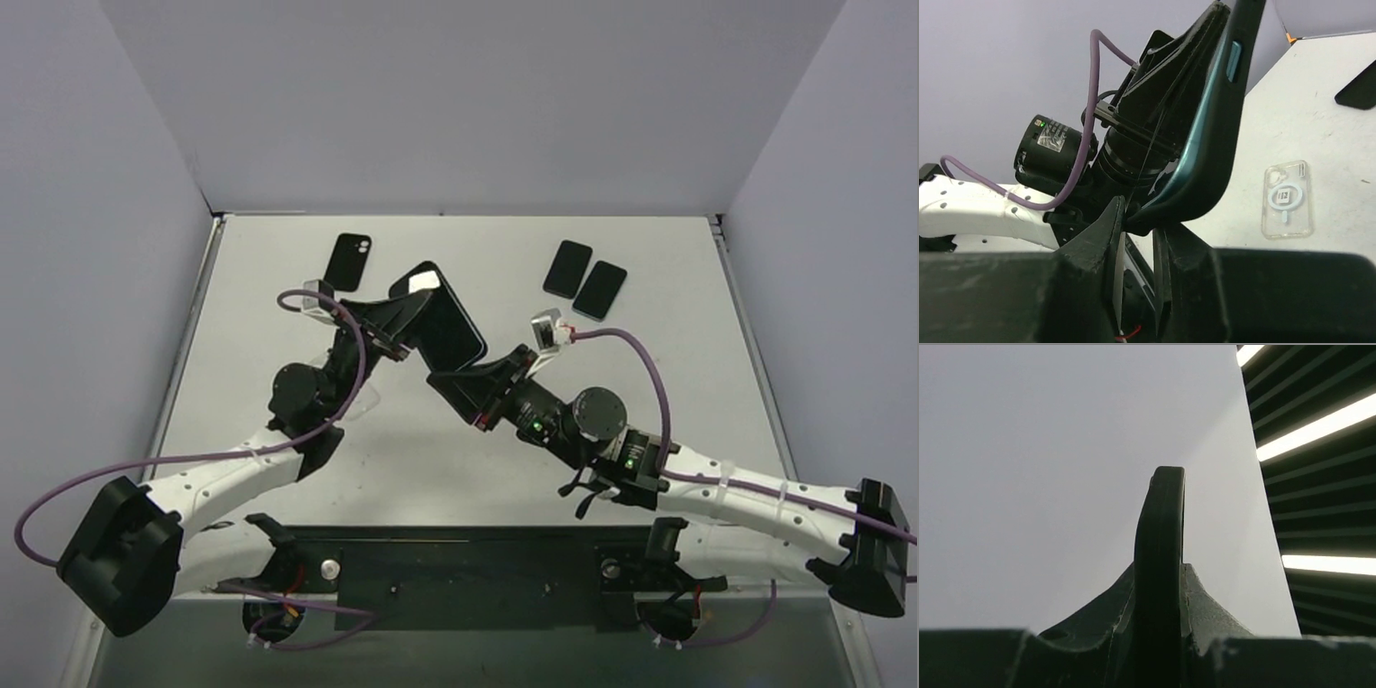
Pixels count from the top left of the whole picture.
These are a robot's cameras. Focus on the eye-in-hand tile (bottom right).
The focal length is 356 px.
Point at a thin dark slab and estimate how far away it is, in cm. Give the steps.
Position in the image: (1160, 569)
Edge pixels: (1134, 602), (1180, 602)
Span in pixels = 1180 − 1134 = 46 px
Actual span ≈ 1.2 cm
Depth = focal length × actual span / span in pixels = 356 × 1.2 / 46 = 9.3 cm
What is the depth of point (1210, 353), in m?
0.967
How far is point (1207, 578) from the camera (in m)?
0.927
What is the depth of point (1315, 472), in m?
2.493
